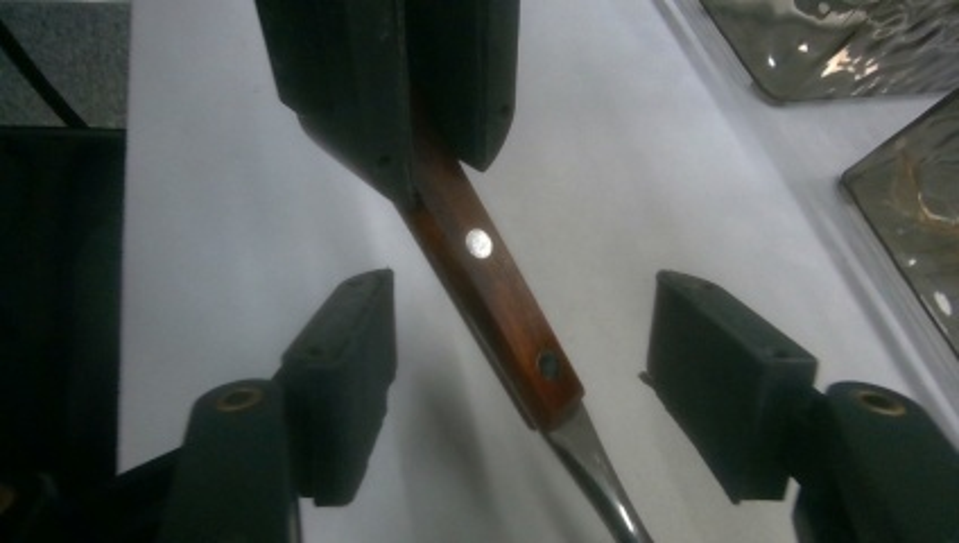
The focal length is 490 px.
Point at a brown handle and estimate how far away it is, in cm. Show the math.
Pixel: (448, 218)
Opposite edges: (454, 296), (512, 263)
Size in the image = √((512 − 454)² + (296 − 263)²) = 67 px
Physical size ≈ 1.3 cm
Distance = focal length × physical size ÷ size in the image = 490 × 1.3 ÷ 67 = 9.5 cm
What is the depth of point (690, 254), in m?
0.167
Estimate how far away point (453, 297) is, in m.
0.092
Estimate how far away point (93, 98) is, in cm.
92.0
